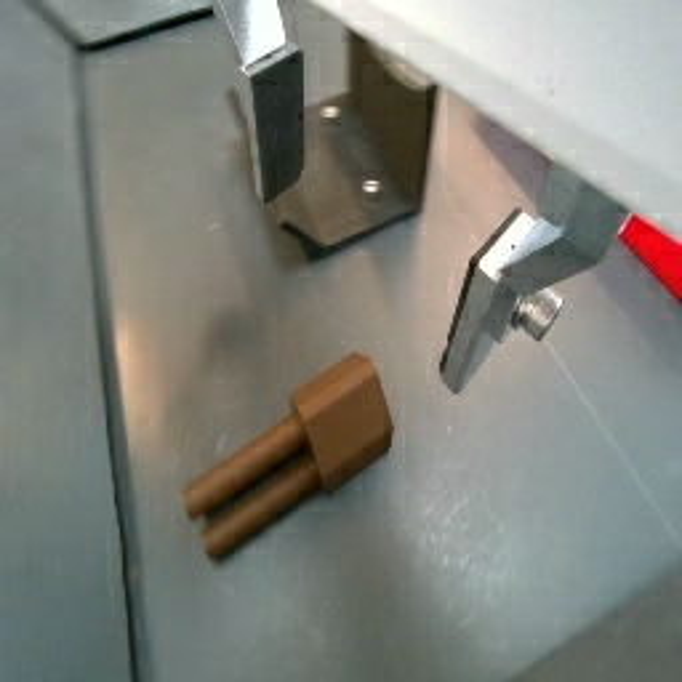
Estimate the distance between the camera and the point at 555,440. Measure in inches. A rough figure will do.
9 in

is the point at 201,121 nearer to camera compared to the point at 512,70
no

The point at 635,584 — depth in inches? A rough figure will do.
8 in

